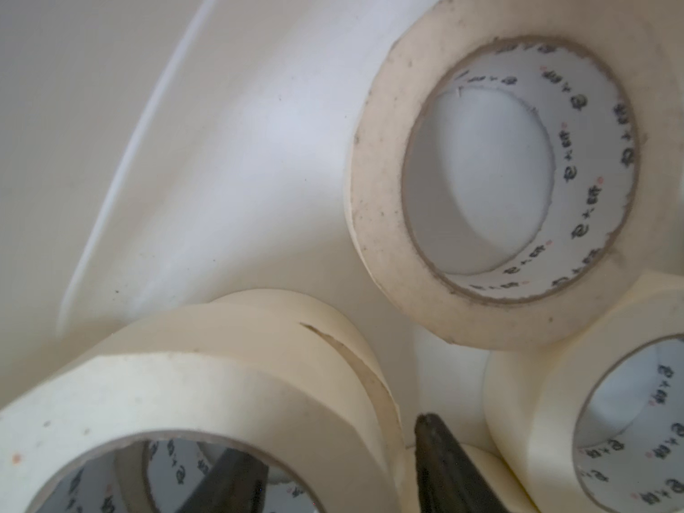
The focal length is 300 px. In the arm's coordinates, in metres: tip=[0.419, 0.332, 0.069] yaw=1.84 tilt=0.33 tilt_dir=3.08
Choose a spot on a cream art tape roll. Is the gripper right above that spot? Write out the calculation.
Cream art tape roll: pixel (572, 55)
Where the gripper would land: (324, 359)
Offset right in the image: about 0.083 m
Offset up in the image: about 0.115 m
Image right, in the arm's axes = (cos(yaw), sin(yaw)) = (cos(1.84), sin(1.84)) = (-0.266, 0.964)
Image up, in the arm's axes = (-sin(yaw), cos(yaw)) = (-0.964, -0.266)
Move = offset right * image right + offset up * image up = 0.083 * (-0.266, 0.964) + 0.115 * (-0.964, -0.266) = (-0.133, 0.049) m
Target = tip + move = (0.419, 0.332) + (-0.133, 0.049) = (0.286, 0.381) m
Length of the move = sqrt((-0.133)^2 + 0.049^2) = 0.142 m
Lined up (within 0.02 m)? 0.142 >= 0.02, so no
